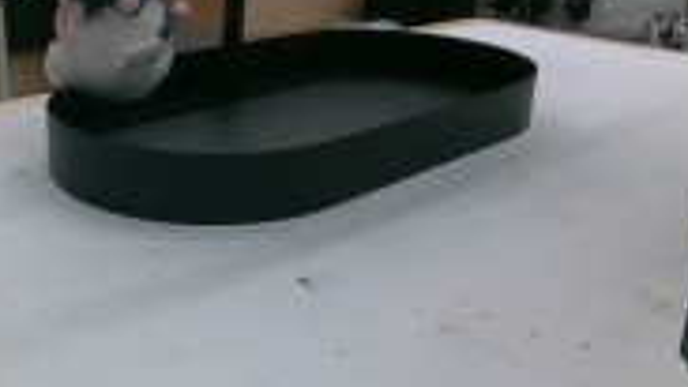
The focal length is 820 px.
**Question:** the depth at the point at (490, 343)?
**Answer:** Roughly 25.9 centimetres.

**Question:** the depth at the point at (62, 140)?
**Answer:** Roughly 33.0 centimetres.

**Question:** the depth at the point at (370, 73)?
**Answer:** Roughly 55.3 centimetres.

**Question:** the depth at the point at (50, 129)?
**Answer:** Roughly 34.0 centimetres.

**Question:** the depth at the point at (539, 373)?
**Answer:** Roughly 24.7 centimetres.

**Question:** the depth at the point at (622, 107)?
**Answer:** Roughly 52.2 centimetres.

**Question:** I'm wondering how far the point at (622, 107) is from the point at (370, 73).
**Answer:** Roughly 15.5 centimetres.

